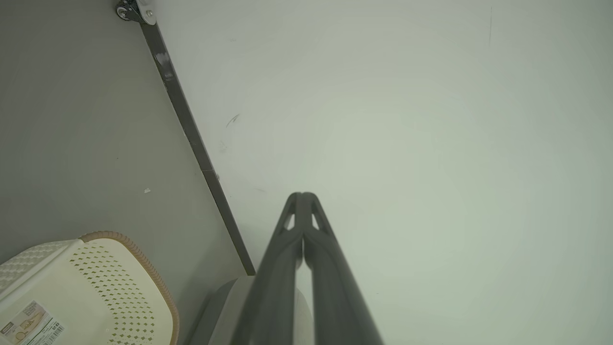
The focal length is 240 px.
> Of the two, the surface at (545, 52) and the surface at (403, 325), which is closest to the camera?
The surface at (545, 52)
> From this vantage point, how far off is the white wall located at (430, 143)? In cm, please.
66.2 cm
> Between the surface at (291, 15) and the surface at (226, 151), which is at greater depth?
The surface at (226, 151)
